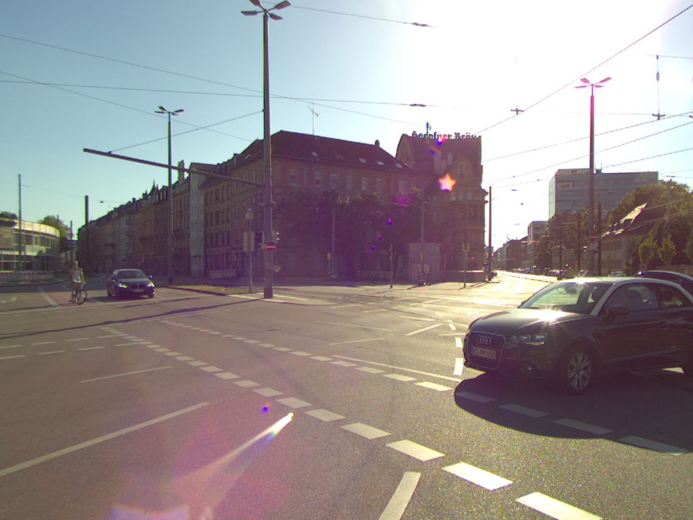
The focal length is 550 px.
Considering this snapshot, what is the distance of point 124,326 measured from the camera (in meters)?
15.0

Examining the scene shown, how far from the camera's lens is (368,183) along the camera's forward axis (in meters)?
79.3

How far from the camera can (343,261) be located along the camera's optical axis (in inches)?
3021

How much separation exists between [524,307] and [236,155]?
75504mm

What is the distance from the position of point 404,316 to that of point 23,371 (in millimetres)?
10710

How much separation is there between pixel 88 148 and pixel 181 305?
7.31 meters

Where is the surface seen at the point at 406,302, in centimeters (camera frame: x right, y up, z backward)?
(255, -172, -2321)

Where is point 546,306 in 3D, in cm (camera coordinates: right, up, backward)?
(269, -59, -734)

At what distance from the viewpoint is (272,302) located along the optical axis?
2236 cm

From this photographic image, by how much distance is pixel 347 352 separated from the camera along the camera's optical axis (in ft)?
31.6

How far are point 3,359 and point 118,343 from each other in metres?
2.15

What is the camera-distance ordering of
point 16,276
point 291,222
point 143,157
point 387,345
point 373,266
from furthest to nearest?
point 373,266, point 291,222, point 16,276, point 143,157, point 387,345

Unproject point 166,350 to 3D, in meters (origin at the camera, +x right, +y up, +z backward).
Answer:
(-3.33, -1.62, -10.20)

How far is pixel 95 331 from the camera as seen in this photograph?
1403cm

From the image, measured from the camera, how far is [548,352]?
21.5ft

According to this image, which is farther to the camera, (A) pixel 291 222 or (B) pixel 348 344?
(A) pixel 291 222

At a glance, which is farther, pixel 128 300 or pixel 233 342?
pixel 128 300

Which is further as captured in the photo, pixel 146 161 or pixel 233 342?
pixel 146 161

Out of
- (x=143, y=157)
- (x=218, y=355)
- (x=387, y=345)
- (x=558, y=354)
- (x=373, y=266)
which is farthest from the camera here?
(x=373, y=266)

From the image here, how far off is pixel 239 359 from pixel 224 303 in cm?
1343

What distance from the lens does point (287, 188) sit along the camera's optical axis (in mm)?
72085

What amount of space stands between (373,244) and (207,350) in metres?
69.9

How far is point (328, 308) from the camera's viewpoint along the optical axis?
19.4 m
